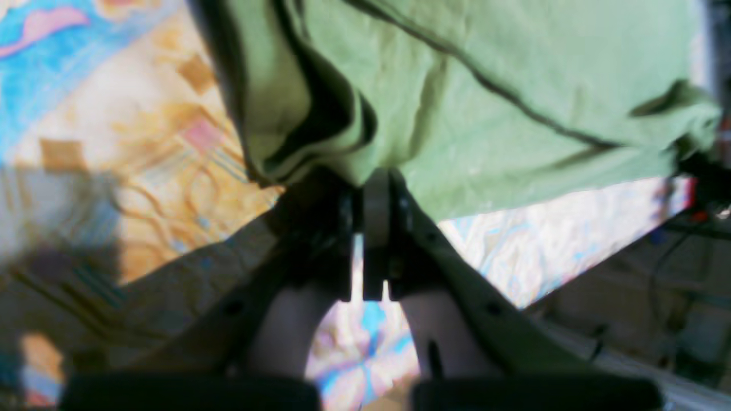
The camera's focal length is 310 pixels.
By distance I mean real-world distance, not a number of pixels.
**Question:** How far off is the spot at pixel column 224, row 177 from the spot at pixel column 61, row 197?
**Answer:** Approx. 0.036 metres

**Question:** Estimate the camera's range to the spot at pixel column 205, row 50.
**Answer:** Approx. 0.083 metres

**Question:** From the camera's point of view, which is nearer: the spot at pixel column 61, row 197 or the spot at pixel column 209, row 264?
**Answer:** The spot at pixel column 61, row 197

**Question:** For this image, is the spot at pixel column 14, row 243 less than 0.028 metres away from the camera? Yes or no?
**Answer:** No

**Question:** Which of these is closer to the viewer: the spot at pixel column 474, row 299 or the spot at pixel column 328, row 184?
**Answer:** The spot at pixel column 474, row 299

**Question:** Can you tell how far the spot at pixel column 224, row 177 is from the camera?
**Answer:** Approx. 0.092 metres

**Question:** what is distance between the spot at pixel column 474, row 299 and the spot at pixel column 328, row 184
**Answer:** Approx. 0.058 metres

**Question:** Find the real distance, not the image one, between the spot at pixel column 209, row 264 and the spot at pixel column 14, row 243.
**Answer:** Approx. 0.041 metres

